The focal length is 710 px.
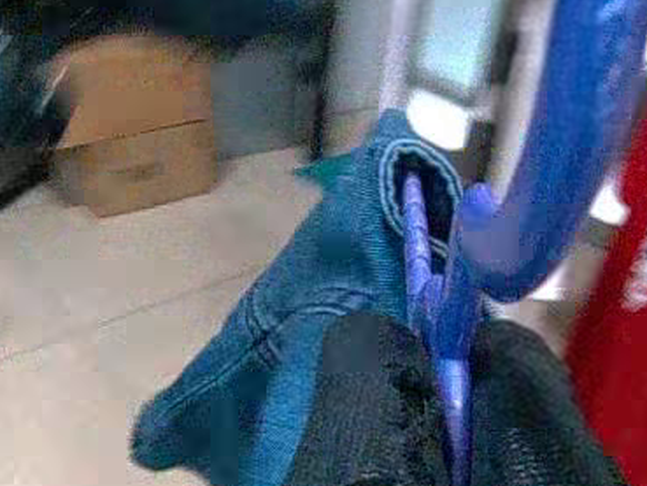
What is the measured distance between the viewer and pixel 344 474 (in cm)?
6.1

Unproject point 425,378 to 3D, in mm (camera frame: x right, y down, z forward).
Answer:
(10, 14, 72)

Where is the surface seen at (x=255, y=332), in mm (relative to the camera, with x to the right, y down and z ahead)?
(-17, 22, 178)

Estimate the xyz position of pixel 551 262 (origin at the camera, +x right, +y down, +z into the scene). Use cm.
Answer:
(1.8, 0.2, 5.6)

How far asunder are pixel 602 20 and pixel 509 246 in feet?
0.059

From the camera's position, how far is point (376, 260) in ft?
0.424

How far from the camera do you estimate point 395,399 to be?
0.224 ft

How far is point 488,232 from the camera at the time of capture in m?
0.059

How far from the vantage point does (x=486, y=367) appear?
0.076 m

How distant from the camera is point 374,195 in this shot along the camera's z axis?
130mm

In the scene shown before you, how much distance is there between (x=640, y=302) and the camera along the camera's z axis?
2.544 feet

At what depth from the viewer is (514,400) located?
7.0 cm

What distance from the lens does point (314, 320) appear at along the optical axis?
0.460 feet
